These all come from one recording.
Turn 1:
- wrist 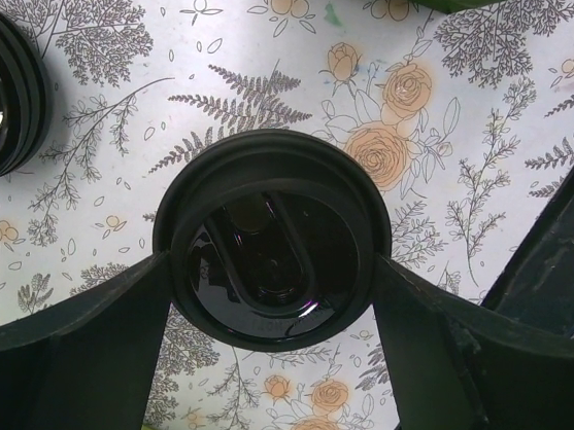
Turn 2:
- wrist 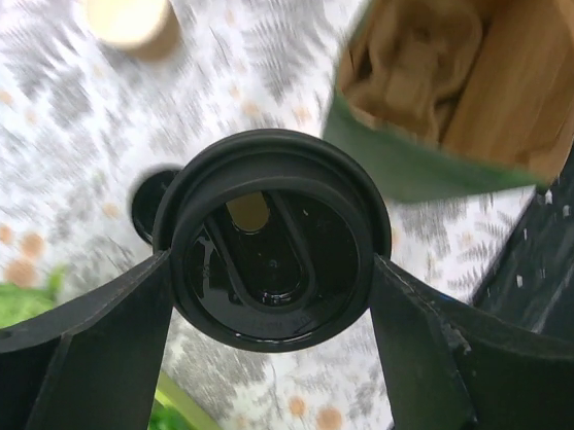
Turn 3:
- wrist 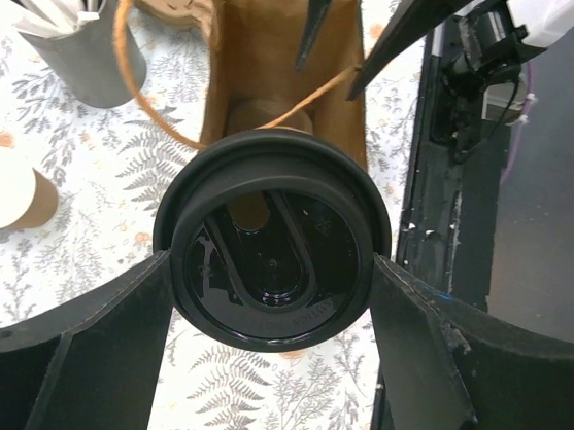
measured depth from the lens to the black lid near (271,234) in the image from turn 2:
14 cm
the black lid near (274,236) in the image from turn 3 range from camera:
14 cm
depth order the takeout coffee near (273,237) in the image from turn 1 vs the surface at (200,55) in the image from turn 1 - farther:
the surface at (200,55) in the image from turn 1
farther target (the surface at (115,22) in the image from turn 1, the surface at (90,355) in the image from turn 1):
the surface at (115,22) in the image from turn 1
